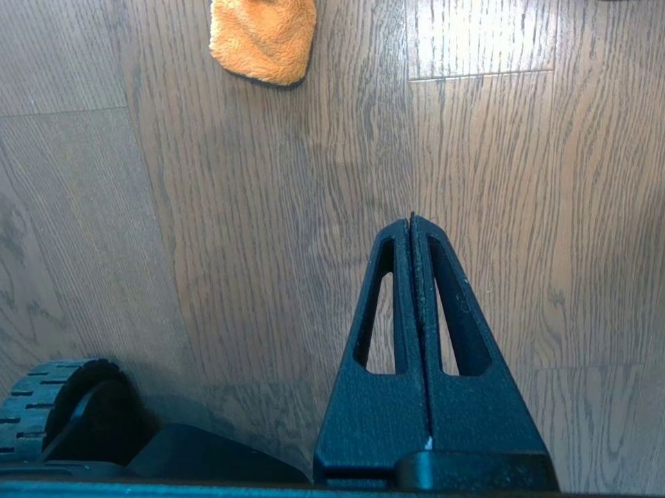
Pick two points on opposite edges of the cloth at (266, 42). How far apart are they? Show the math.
Actual size ≈ 8.7 cm
Opposite edges: (210, 42), (311, 42)
Size in the image = 311 - 210 = 101 px
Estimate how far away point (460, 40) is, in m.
0.37
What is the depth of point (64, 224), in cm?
44.2
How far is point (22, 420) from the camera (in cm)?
38.8
